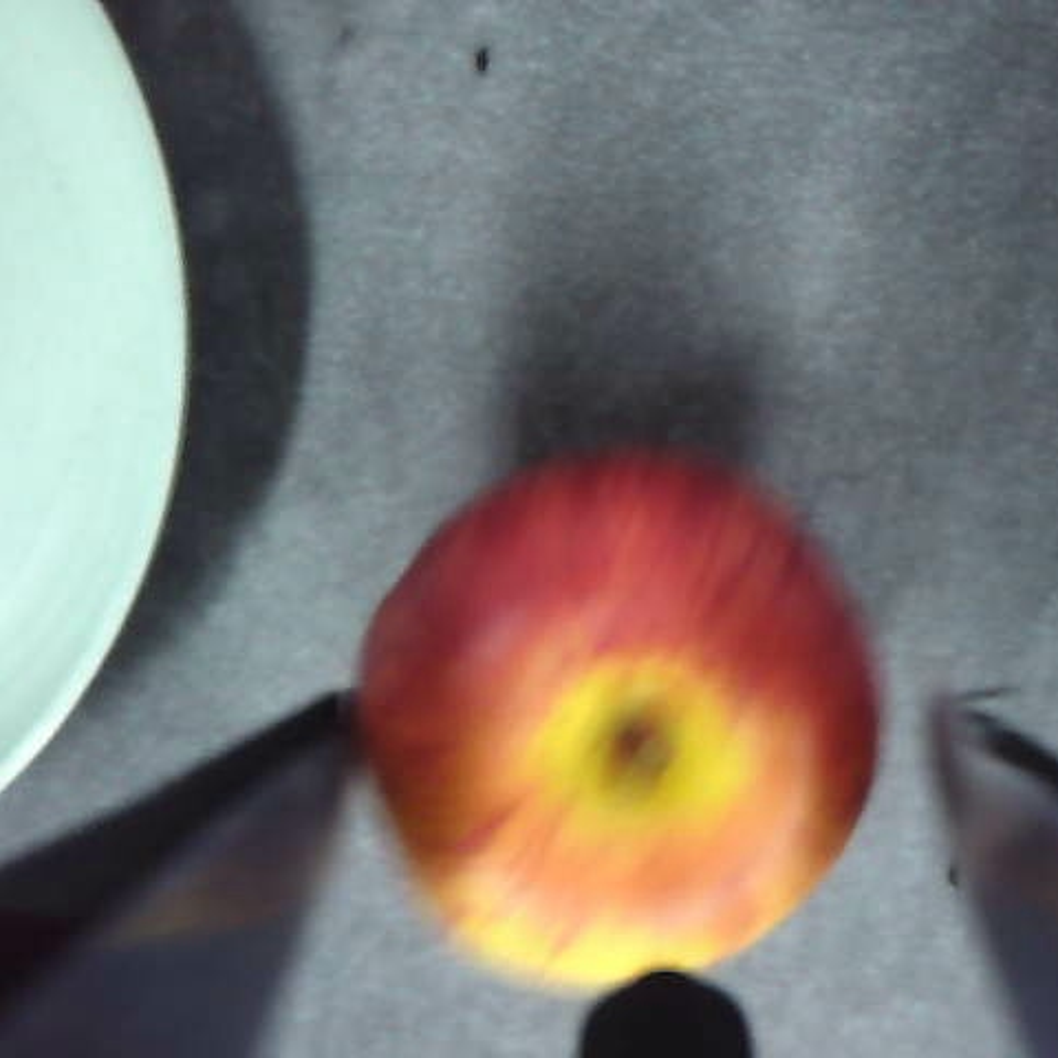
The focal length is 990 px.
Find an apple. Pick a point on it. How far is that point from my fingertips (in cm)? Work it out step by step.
Where the fingertips would meet: pixel (649, 717), depth ~ 13.4 cm
Apple: pixel (620, 684), depth ~ 11.2 cm
Forward = object depth - fingertip depth = 11.2 - 13.4 = -2.2 cm
Right of the fingertips ~ -0.3 cm
Down from the fingertips ~ -0.8 cm
Straight-line distance = sqrt(forward**2 + right**2 + down**2) = sqrt((-2.2)**2 + (-0.3)**2 + (-0.8)**2) = 2.4 cm
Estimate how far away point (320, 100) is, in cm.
17.6
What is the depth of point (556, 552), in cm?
11.4
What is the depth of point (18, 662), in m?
0.18
